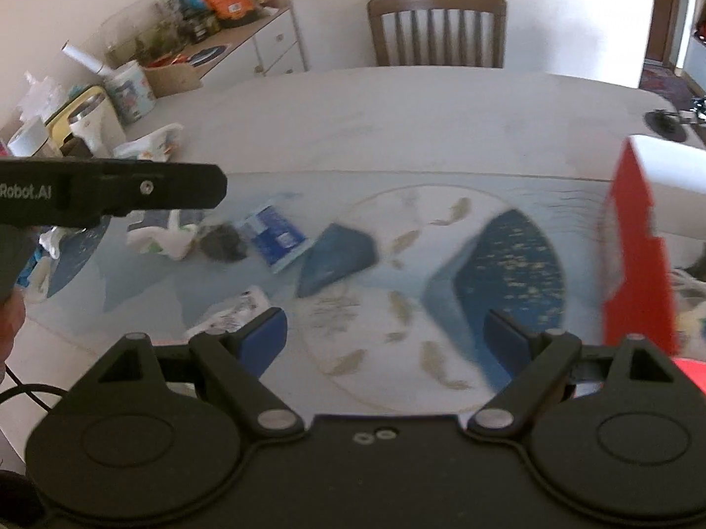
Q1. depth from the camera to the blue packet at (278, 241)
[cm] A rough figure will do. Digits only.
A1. 36

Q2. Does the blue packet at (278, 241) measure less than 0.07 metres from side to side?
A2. Yes

